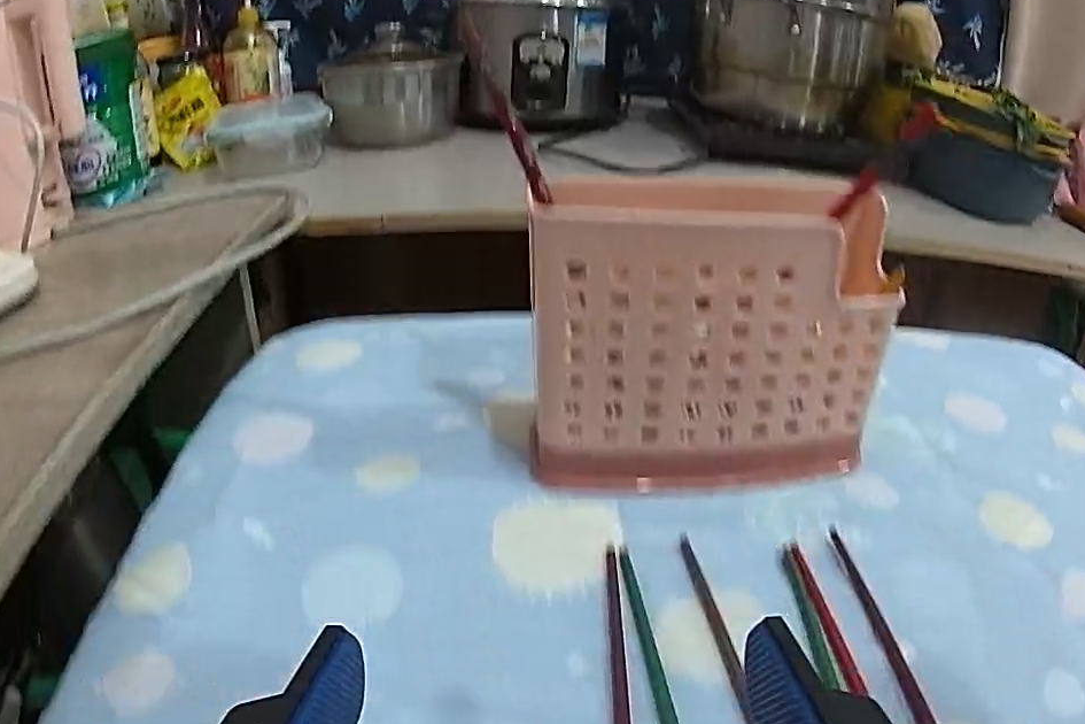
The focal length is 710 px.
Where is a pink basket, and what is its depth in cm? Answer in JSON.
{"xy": [710, 363], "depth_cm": 32.2}
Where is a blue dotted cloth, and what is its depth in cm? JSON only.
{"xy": [364, 525], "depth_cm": 33.6}
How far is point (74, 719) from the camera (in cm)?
23.2
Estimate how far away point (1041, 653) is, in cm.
26.2
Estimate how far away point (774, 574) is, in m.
0.312
